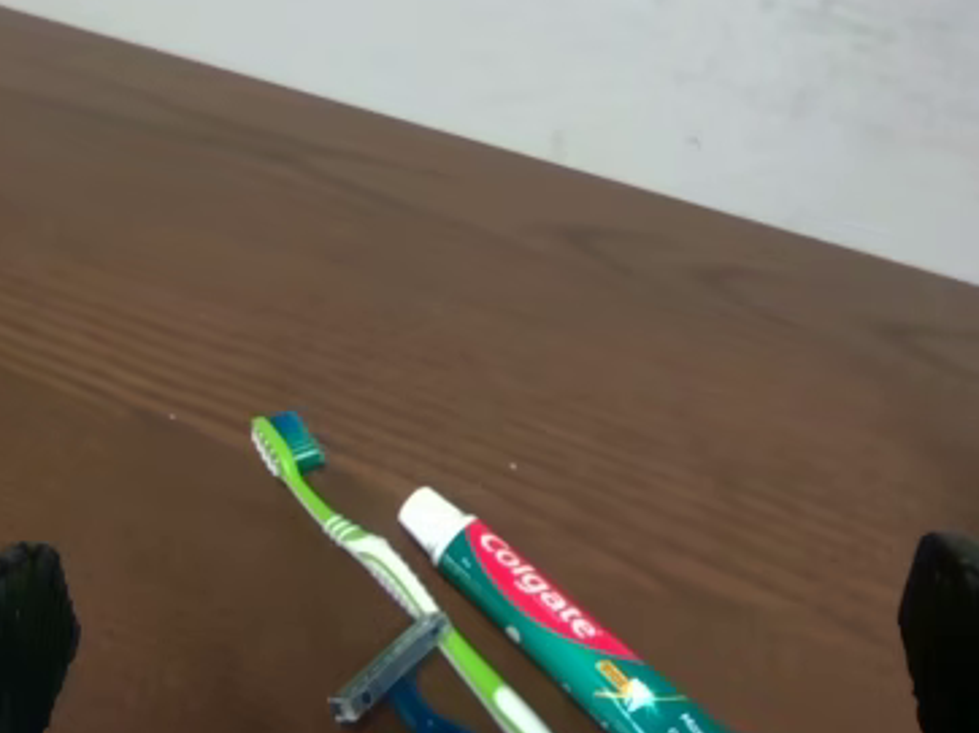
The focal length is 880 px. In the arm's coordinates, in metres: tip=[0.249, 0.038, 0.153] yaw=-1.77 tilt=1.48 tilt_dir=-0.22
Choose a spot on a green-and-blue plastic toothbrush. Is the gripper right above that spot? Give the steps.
Green-and-blue plastic toothbrush: at (352, 528)
Going straight down, the gripper lands: below the image
Offset right in the image ≈ -0.003 m
Offset up in the image ≈ 0.148 m
Image right, in the arm's axes = (cos(yaw), sin(yaw)) = (cos(-1.77), sin(-1.77)) = (-0.198, -0.980)
Image up, in the arm's axes = (-sin(yaw), cos(yaw)) = (0.980, -0.198)
Move = offset right × image right + offset up × image up = -0.003 × (-0.198, -0.980) + 0.148 × (0.980, -0.198) = (0.146, -0.026) m
Target = tip + move = (0.249, 0.038) + (0.146, -0.026) = (0.395, 0.012) m
Distance to move = √(0.146² + (-0.026)²) = 0.148 m
Lined up (within 0.02 m)? 0.148 ≥ 0.02, so no
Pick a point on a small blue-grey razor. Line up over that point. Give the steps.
Small blue-grey razor: at (396, 669)
Going straight down, the gripper lands: below the image
Offset right in the image ≈ 0.015 m
Offset up in the image ≈ 0.093 m
Image right, in the arm's axes = (cos(yaw), sin(yaw)) = (cos(-1.77), sin(-1.77)) = (-0.198, -0.980)
Image up, in the arm's axes = (-sin(yaw), cos(yaw)) = (0.980, -0.198)
Move = offset right × image right + offset up × image up = 0.015 × (-0.198, -0.980) + 0.093 × (0.980, -0.198) = (0.088, -0.033) m
Target = tip + move = (0.249, 0.038) + (0.088, -0.033) = (0.337, 0.005) m
Distance to move = √(0.088² + (-0.033)²) = 0.094 m
Already lined up (within 0.02 m)? 0.094 ≥ 0.02, so no
